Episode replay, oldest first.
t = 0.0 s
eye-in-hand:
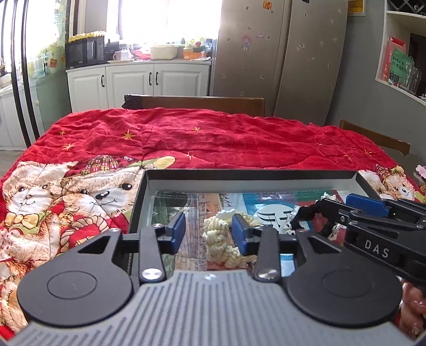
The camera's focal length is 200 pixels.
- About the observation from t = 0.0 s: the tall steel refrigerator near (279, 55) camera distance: 1.076 m
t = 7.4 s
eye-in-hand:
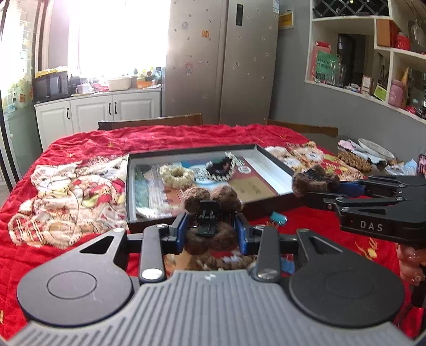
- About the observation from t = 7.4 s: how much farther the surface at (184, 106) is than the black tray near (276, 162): 1.023 m
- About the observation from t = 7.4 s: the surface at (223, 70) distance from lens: 1.399 m
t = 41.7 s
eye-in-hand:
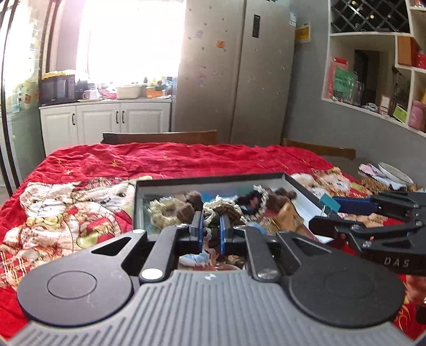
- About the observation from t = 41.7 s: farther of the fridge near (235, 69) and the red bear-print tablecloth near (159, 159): The fridge
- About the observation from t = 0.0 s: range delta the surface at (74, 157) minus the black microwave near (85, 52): -0.992 m
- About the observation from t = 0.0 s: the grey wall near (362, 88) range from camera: 0.966 m
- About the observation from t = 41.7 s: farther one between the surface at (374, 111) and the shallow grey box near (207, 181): The surface at (374, 111)
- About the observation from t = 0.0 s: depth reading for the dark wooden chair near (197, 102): 0.606 m
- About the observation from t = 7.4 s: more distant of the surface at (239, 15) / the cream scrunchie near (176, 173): The surface at (239, 15)
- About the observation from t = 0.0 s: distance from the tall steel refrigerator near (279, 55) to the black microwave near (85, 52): 1.610 m
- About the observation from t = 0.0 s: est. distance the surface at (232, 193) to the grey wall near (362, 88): 1.359 m
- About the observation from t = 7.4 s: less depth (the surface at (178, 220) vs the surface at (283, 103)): The surface at (178, 220)
